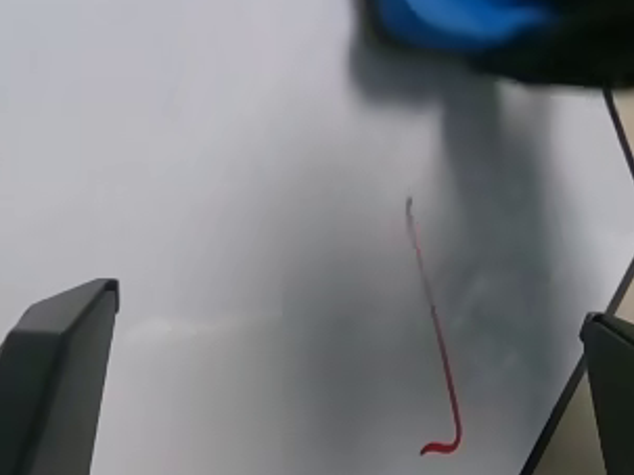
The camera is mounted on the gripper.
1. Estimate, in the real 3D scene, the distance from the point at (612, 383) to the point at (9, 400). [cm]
8 centimeters.
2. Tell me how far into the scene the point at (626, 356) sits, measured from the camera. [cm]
11 centimeters.
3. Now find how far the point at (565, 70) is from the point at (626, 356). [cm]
14 centimeters.
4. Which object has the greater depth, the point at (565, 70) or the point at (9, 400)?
The point at (565, 70).
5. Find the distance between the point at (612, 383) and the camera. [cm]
12 centimeters.
